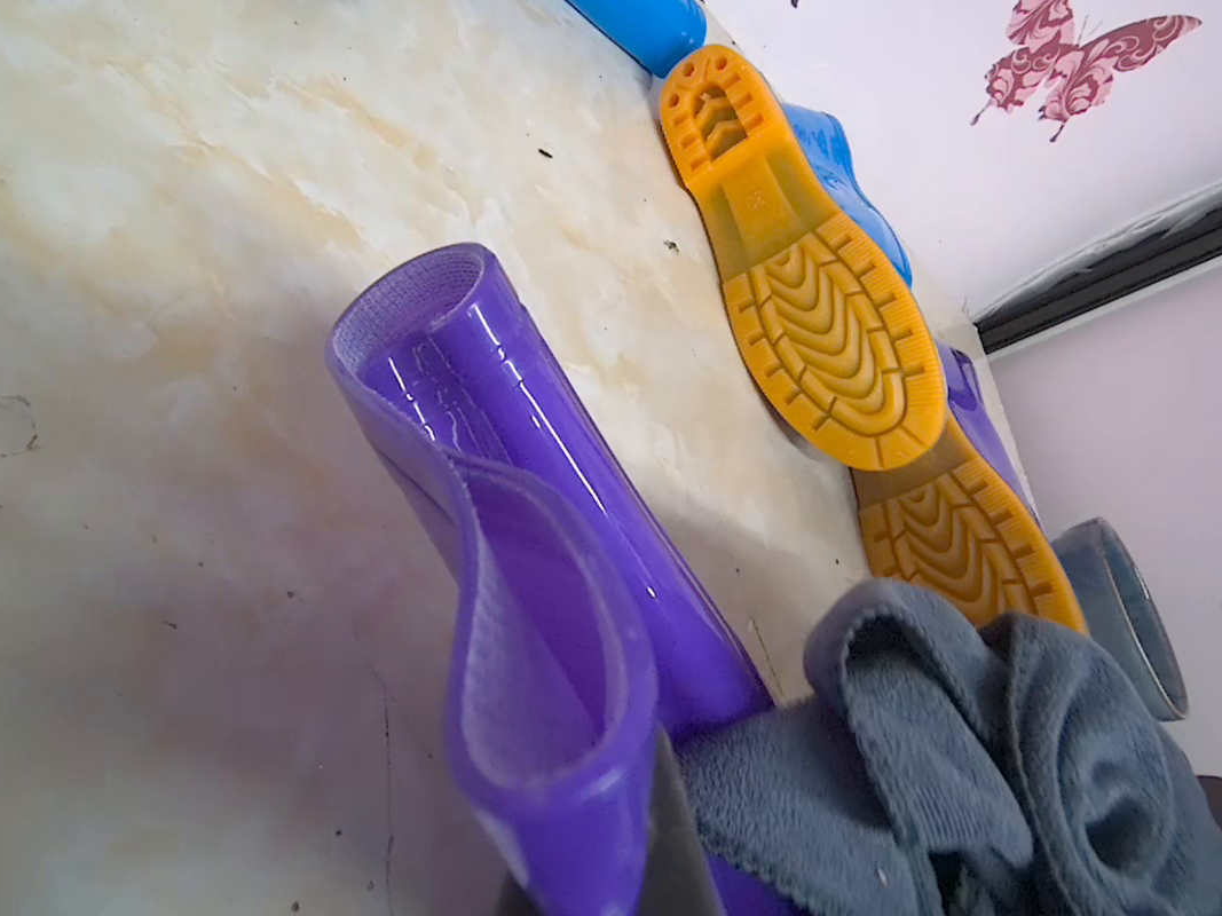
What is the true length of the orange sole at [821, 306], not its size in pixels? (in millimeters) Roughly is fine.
233 millimeters

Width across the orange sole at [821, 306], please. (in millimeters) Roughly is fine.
77 millimeters

